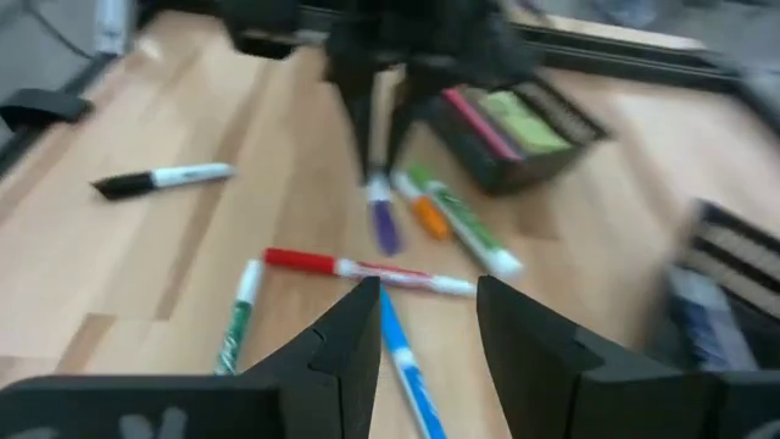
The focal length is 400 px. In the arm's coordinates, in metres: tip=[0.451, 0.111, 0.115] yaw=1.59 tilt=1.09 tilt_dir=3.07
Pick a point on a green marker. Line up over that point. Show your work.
Green marker: at (505, 267)
Where the gripper would land: (368, 419)
Offset right in the picture: about 0.083 m
Offset up in the picture: about 0.090 m
Picture right, in the arm's axes = (cos(yaw), sin(yaw)) = (cos(1.59), sin(1.59)) = (-0.019, 1.000)
Picture up, in the arm's axes = (-sin(yaw), cos(yaw)) = (-1.000, -0.019)
Move = offset right * picture right + offset up * picture up = 0.083 * (-0.019, 1.000) + 0.090 * (-1.000, -0.019) = (-0.092, 0.081) m
Target = tip + move = (0.451, 0.111) + (-0.092, 0.081) = (0.359, 0.192) m
Distance to move = sqrt((-0.092)^2 + 0.081^2) = 0.123 m
Lined up before moving (within 0.02 m)? 0.123 >= 0.02, so no
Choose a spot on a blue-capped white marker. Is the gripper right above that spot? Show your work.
Blue-capped white marker: at (396, 342)
Where the gripper would land: (368, 419)
Offset right in the picture: about 0.013 m
Offset up in the picture: about 0.039 m
Picture right, in the arm's axes = (cos(yaw), sin(yaw)) = (cos(1.59), sin(1.59)) = (-0.019, 1.000)
Picture up, in the arm's axes = (-sin(yaw), cos(yaw)) = (-1.000, -0.019)
Move = offset right * picture right + offset up * picture up = 0.013 * (-0.019, 1.000) + 0.039 * (-1.000, -0.019) = (-0.039, 0.012) m
Target = tip + move = (0.451, 0.111) + (-0.039, 0.012) = (0.412, 0.123) m
Distance to move = sqrt((-0.039)^2 + 0.012^2) = 0.041 m
Lined up (within 0.02 m)? 0.041 >= 0.02, so no
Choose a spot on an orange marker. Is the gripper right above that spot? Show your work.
Orange marker: at (429, 215)
Where the gripper would land: (368, 419)
Offset right in the picture: about 0.037 m
Offset up in the picture: about 0.136 m
Picture right, in the arm's axes = (cos(yaw), sin(yaw)) = (cos(1.59), sin(1.59)) = (-0.019, 1.000)
Picture up, in the arm's axes = (-sin(yaw), cos(yaw)) = (-1.000, -0.019)
Move = offset right * picture right + offset up * picture up = 0.037 * (-0.019, 1.000) + 0.136 * (-1.000, -0.019) = (-0.137, 0.034) m
Target = tip + move = (0.451, 0.111) + (-0.137, 0.034) = (0.314, 0.145) m
Distance to move = sqrt((-0.137)^2 + 0.034^2) = 0.141 m
Lined up (within 0.02 m)? 0.141 >= 0.02, so no
